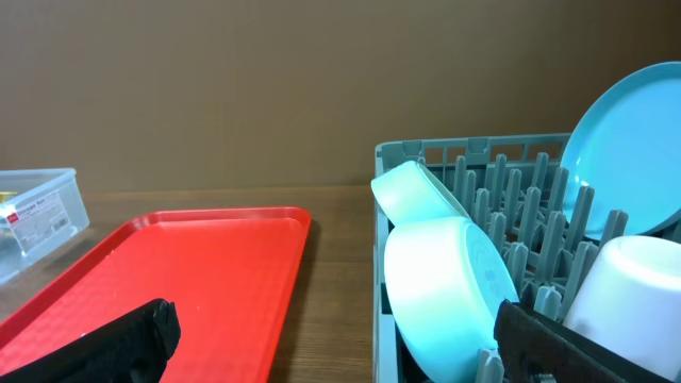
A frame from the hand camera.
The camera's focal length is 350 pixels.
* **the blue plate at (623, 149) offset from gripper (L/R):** 32.0 cm right.
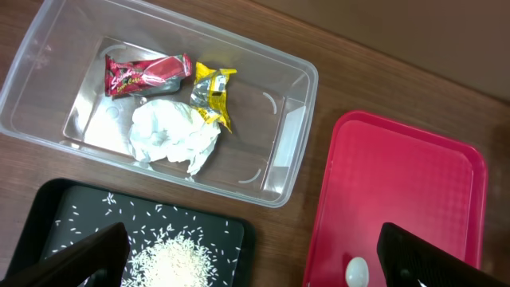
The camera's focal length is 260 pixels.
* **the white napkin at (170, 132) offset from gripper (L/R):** 11.5 cm left.
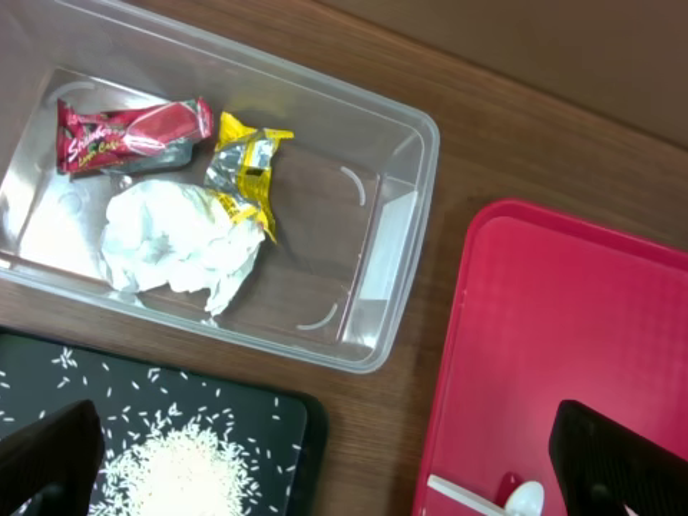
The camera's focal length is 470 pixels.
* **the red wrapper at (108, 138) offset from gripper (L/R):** 16.7 cm left.
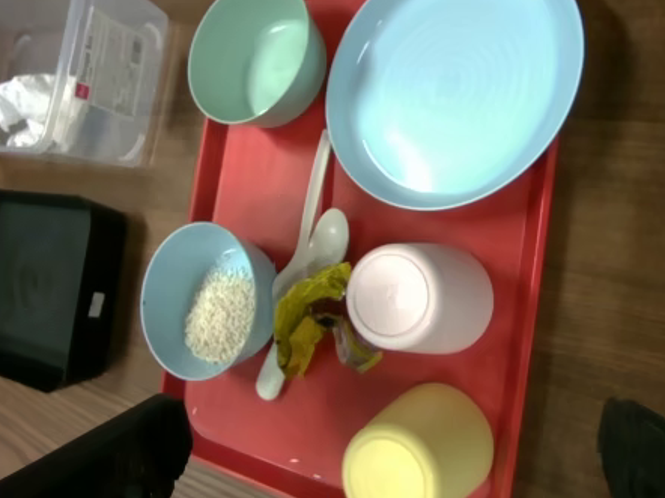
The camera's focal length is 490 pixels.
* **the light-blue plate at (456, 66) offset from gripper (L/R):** 4.3 cm right.
